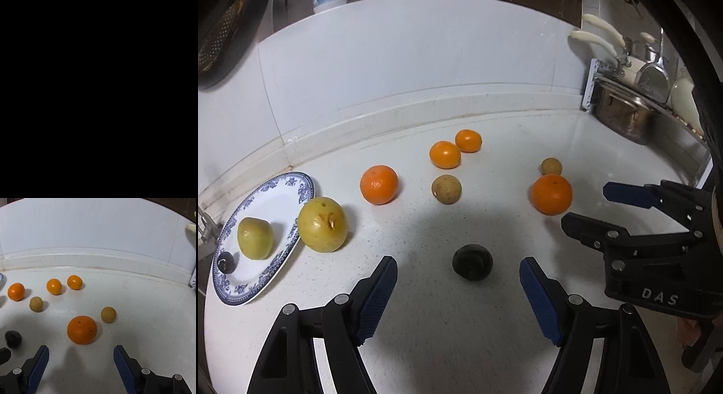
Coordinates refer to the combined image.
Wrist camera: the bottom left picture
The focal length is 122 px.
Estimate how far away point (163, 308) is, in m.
0.230
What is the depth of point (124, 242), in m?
0.294
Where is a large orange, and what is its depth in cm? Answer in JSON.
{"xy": [82, 329], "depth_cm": 15.1}
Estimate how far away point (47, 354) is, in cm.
11.1
